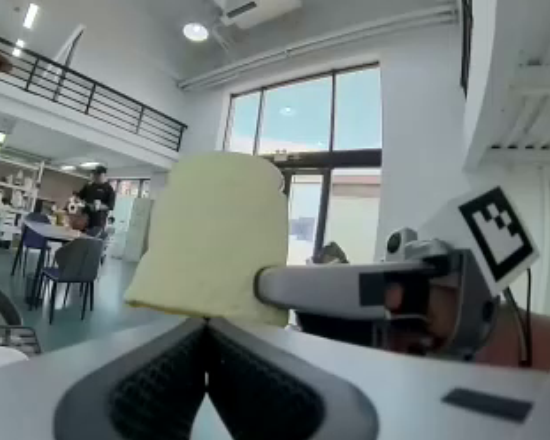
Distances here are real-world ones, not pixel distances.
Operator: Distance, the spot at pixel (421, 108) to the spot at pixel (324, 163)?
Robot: 179.6 cm
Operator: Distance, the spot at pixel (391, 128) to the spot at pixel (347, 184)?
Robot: 115.0 cm
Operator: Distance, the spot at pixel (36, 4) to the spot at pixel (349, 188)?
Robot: 713.7 cm
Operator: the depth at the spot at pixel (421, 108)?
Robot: 383.6 cm
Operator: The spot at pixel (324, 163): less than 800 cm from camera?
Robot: yep
